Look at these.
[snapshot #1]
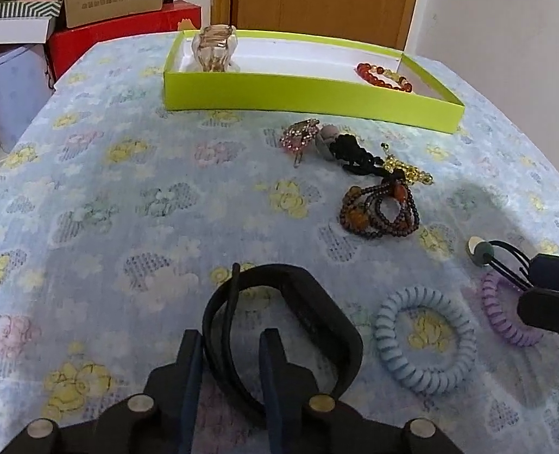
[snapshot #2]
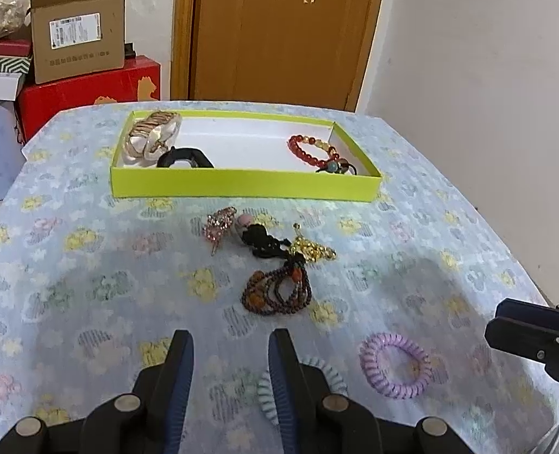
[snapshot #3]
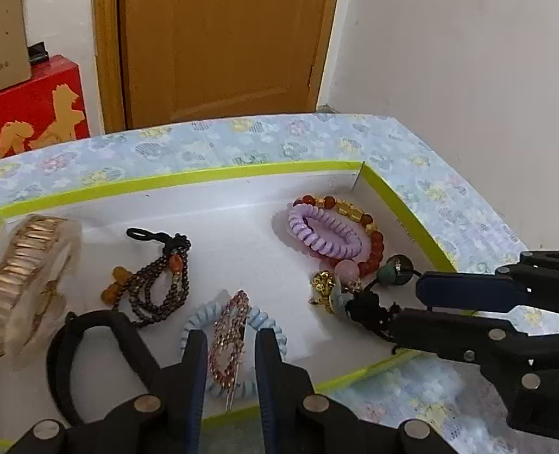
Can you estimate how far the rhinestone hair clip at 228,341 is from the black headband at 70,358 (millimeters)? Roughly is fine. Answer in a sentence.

The distance from the black headband at 70,358 to the rhinestone hair clip at 228,341 is 80 millimeters.

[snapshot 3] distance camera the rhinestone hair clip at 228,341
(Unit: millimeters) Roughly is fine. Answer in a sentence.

The photo places the rhinestone hair clip at 228,341 at a depth of 148 millimeters.

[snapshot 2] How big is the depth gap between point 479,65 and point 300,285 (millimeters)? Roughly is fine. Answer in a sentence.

From the camera, point 479,65 is more distant than point 300,285 by 800 millimeters.

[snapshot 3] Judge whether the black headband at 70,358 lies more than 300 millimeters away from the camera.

No

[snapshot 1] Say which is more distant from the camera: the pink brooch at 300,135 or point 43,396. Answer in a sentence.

Of the two, the pink brooch at 300,135 and point 43,396, the farther is the pink brooch at 300,135.

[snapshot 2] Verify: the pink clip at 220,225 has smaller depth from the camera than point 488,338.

No

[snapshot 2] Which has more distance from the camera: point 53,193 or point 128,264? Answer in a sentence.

Out of point 128,264 and point 53,193, the one further from the camera is point 53,193.

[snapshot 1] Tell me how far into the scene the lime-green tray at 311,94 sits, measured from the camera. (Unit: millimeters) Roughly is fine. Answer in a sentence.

The distance between the camera and the lime-green tray at 311,94 comes out to 255 millimeters.

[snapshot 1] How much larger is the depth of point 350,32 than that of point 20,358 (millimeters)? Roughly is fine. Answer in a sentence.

Point 350,32 sits deeper in the scene than point 20,358, by 1040 millimeters.

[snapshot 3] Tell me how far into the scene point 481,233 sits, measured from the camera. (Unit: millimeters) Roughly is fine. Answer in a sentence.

From the lens, point 481,233 is about 286 millimeters away.

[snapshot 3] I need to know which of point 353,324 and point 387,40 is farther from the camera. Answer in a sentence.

Comparing point 353,324 with point 387,40, the object at greater depth is point 387,40.

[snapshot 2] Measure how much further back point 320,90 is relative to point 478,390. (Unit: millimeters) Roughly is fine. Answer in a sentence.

Taking point 478,390 as the reference, point 320,90 is farther away by 1167 millimeters.

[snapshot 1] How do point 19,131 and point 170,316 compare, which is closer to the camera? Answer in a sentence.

Measured from the camera, the closer of point 19,131 and point 170,316 is point 170,316.

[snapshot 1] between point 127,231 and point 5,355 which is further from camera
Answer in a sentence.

Of point 127,231 and point 5,355, the one farther from the camera is point 127,231.

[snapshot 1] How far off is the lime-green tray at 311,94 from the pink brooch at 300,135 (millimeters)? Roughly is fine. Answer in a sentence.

The segment joining the pink brooch at 300,135 and the lime-green tray at 311,94 has a length of 51 millimeters.

